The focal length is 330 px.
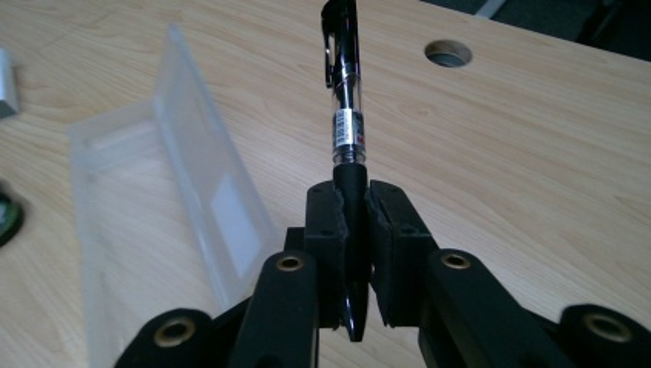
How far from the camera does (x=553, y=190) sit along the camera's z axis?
25.0cm

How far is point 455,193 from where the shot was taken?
252 millimetres

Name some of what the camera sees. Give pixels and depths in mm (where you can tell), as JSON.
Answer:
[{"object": "clear case", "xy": [154, 207]}, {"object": "black pen", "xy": [344, 98], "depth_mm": 110}]

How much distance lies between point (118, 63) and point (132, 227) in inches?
8.38

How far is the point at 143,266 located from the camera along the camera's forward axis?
0.227 metres

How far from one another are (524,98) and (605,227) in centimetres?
13.4

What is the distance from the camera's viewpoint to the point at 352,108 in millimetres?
108

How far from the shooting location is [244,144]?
11.25 inches

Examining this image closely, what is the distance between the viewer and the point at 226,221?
0.800 ft

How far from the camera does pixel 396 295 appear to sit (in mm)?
77

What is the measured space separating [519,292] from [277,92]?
257 millimetres

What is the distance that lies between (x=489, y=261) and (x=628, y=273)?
0.087 metres

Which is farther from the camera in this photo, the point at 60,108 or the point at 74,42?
the point at 74,42

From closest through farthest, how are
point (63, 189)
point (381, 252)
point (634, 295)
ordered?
point (381, 252) → point (634, 295) → point (63, 189)

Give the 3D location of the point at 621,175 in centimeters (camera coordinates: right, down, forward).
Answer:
(23.0, -0.6, 25.7)

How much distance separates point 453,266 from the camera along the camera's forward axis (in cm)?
6.8

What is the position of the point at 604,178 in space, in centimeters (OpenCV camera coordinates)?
(21.5, -0.4, 25.5)

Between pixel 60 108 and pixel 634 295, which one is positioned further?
pixel 60 108
